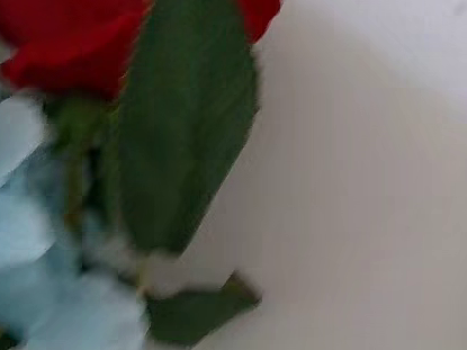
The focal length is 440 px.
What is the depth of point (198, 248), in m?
0.17
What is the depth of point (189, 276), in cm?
16.7
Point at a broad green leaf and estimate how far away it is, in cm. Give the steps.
Position in the image: (188, 317)
Opposite edges: (149, 326), (259, 299)
Span in pixels = sqrt((259 - 149)**2 + (326 - 299)**2) = 113 px
Real span ~ 4.2 cm
Distance = focal length * real span / span in pixels = 440 * 4.2 / 113 = 16.4 cm
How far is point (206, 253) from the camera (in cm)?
16.7
